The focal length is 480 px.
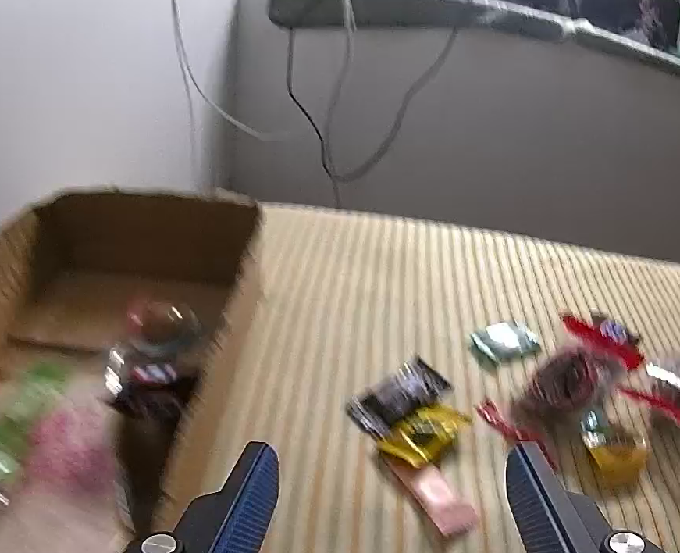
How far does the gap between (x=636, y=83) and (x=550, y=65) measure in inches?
5.70

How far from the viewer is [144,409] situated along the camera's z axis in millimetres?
173

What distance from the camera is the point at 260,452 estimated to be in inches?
4.16

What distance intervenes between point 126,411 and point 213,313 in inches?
4.74

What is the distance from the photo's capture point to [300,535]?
18.0 cm

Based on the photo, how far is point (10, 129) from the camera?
0.253 m

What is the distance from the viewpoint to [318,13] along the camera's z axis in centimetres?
60.1

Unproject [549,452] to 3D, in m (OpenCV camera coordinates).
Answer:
(0.107, 0.090, 0.219)

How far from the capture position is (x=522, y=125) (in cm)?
66.0

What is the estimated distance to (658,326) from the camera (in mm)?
314

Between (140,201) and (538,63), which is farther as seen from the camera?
(538,63)

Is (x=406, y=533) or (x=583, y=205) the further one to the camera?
(x=583, y=205)

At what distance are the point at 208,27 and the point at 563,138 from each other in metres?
0.531

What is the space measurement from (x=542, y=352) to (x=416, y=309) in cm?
8.7

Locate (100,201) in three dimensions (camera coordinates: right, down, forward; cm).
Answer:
(-16.0, -5.3, 29.0)

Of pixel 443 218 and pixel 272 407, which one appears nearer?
pixel 272 407

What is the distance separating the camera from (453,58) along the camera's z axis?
0.621 metres

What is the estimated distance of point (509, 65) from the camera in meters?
0.613

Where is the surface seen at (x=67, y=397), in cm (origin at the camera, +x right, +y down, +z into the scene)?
(-11.3, 4.6, 17.0)

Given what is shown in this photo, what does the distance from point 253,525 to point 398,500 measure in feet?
0.404

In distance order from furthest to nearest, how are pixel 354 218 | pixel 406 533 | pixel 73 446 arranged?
pixel 354 218 > pixel 406 533 > pixel 73 446

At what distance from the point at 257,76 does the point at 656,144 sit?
24.85 inches

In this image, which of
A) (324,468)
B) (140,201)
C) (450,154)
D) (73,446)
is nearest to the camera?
(73,446)
